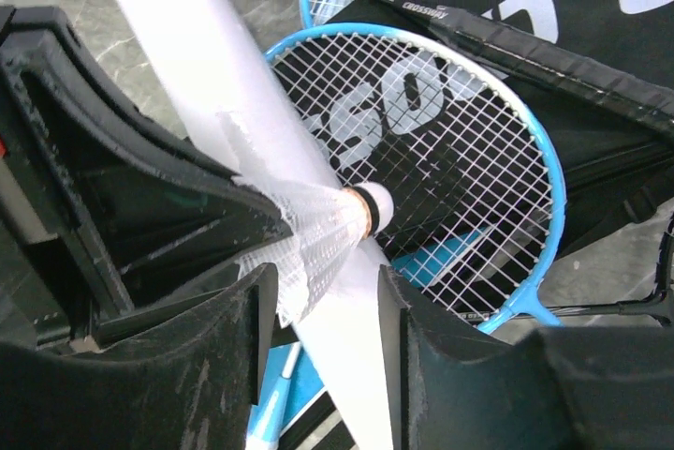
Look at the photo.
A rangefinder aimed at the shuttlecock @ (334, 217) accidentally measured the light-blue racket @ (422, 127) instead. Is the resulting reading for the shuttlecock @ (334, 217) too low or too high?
too high
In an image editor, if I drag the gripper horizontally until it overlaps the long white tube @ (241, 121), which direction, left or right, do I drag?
left
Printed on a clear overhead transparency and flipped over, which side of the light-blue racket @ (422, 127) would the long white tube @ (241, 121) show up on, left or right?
right
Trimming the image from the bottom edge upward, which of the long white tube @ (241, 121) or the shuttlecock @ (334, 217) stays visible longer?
the long white tube
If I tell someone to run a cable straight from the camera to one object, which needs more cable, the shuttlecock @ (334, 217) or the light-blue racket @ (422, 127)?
the light-blue racket
